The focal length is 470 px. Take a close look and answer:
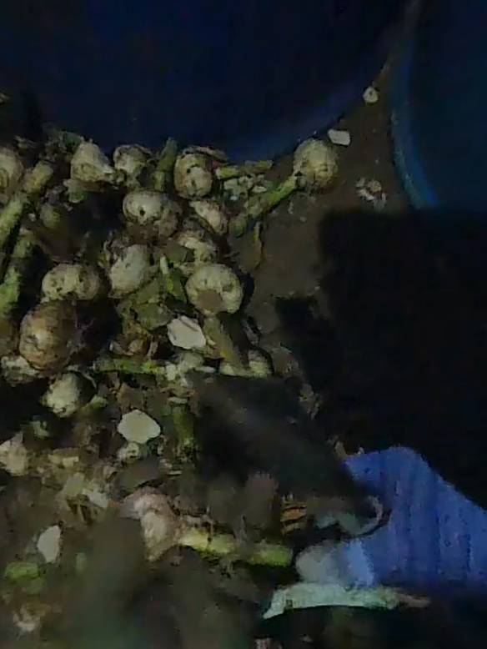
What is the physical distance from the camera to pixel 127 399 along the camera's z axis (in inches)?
20.36

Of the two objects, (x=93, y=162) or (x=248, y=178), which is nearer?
(x=93, y=162)

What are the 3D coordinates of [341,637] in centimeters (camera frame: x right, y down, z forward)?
(8.0, 25.6, 38.6)

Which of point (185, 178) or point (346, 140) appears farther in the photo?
point (346, 140)

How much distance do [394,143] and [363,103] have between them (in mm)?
62

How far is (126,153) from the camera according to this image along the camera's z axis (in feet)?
1.645

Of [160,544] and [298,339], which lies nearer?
[160,544]

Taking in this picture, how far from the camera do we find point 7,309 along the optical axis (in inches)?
14.41

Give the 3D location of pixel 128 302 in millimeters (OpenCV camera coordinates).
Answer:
(-112, -22, 460)

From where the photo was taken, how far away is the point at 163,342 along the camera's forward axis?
485 mm

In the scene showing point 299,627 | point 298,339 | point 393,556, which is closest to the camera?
point 393,556

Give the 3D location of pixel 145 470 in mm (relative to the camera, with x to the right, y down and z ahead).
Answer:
(-106, 158, 510)

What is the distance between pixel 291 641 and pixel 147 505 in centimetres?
23.6

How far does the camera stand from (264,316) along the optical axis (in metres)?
0.545

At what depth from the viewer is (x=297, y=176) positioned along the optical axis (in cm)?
52.7

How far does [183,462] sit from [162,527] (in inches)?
10.04

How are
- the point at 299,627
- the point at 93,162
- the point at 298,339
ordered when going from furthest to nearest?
the point at 298,339 > the point at 93,162 > the point at 299,627

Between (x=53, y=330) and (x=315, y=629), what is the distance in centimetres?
32.7

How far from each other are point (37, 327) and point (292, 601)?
298 millimetres

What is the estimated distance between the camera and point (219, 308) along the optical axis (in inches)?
18.80

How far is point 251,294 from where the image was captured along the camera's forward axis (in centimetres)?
55.2

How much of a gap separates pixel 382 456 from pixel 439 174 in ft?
1.300

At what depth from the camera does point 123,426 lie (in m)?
0.514
